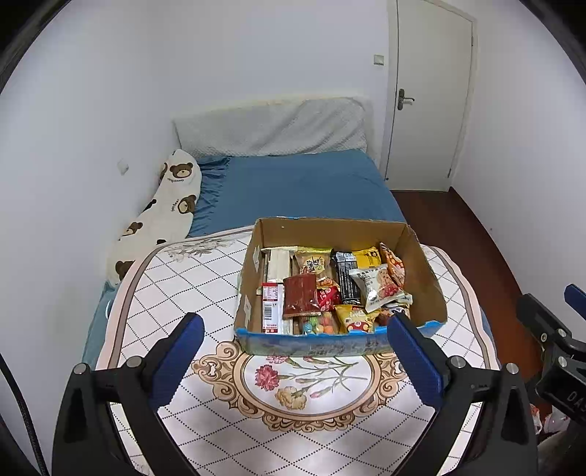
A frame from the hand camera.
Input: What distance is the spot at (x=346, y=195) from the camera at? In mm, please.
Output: 1232 millimeters.
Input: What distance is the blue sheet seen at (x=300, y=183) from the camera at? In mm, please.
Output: 1336 millimeters.
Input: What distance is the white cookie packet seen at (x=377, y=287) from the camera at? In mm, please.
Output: 374 millimeters.
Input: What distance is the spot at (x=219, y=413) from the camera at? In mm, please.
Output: 289 millimeters.
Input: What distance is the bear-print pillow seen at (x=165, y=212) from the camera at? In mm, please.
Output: 1118 millimeters.
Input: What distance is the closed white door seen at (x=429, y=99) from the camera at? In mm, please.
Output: 1292 millimeters.
